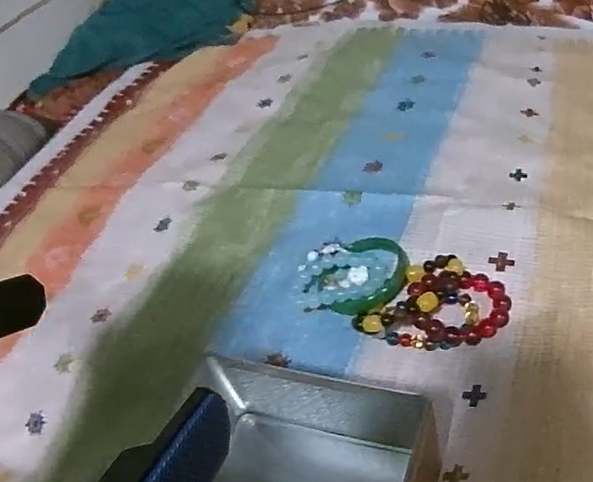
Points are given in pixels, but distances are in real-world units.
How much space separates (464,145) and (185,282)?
0.297m

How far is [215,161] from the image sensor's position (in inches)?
23.24

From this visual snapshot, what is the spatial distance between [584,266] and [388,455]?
0.202m

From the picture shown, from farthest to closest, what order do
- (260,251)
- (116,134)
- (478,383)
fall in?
1. (116,134)
2. (260,251)
3. (478,383)

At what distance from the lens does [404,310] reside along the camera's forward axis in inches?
14.49

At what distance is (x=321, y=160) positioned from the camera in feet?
1.768

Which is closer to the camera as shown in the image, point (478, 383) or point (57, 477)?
point (478, 383)

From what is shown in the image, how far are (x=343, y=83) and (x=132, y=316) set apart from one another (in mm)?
397

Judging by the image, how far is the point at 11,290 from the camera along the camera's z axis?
0.164 m

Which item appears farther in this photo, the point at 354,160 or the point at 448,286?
the point at 354,160

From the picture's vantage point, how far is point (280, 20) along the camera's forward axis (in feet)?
2.943

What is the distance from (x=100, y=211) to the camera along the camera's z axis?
1.918 feet

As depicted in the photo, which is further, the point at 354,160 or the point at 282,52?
the point at 282,52

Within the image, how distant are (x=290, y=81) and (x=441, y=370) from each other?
0.488m

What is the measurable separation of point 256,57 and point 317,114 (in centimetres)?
23.9

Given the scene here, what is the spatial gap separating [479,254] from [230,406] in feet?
0.709

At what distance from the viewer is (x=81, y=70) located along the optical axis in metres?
0.942

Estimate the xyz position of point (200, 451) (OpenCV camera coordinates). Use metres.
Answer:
(-0.022, 0.043, 0.104)

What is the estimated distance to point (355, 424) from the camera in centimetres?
29.1

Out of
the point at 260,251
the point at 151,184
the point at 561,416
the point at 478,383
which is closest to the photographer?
the point at 561,416

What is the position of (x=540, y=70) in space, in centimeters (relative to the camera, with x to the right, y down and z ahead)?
(29.1, -21.7, 56.9)

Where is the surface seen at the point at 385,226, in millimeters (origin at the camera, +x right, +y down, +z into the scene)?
(75, -13, 437)

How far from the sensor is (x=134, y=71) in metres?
0.912
